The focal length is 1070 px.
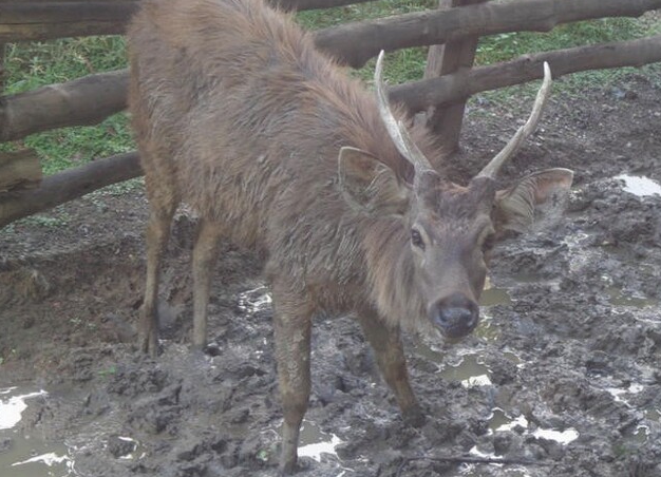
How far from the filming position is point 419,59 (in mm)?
8679

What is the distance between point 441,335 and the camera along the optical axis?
164 inches

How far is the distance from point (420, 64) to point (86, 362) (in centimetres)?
417

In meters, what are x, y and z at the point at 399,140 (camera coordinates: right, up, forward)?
(0.28, 0.40, 4.32)

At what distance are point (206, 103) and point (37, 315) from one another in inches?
60.3

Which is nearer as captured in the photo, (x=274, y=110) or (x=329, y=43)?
(x=274, y=110)

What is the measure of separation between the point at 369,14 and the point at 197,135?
414cm

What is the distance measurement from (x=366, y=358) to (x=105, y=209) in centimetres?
208

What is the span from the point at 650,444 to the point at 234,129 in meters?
2.43

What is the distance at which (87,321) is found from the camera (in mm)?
5828

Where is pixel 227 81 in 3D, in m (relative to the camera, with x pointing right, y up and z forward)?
(-0.49, 0.75, 5.13)

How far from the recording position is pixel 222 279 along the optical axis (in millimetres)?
6352

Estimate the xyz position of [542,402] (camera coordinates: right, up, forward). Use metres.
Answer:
(1.05, -0.81, 5.26)

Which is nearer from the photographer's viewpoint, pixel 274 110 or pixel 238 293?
pixel 274 110

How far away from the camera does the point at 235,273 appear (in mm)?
6420

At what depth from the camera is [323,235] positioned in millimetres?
4732

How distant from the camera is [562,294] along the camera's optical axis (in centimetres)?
620

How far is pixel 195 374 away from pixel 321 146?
1.44 m

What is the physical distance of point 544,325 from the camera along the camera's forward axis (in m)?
5.92

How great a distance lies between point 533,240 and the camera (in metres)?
6.81

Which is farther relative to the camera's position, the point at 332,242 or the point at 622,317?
the point at 622,317
